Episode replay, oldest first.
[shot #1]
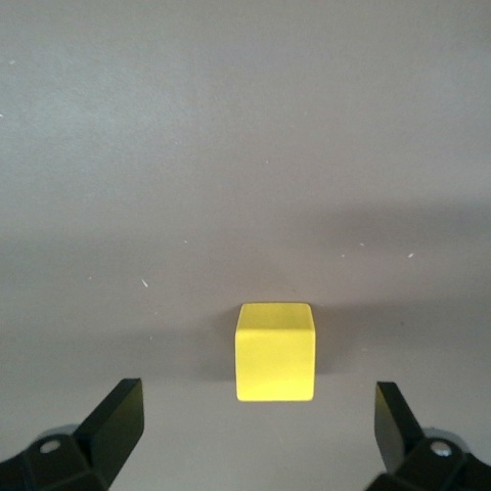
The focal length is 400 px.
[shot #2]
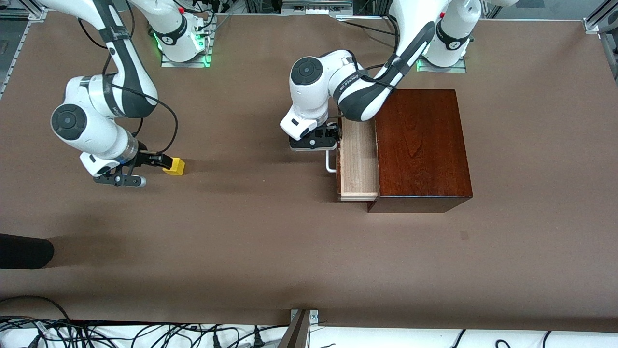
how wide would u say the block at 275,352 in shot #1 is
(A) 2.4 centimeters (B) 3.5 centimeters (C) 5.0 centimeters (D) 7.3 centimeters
C
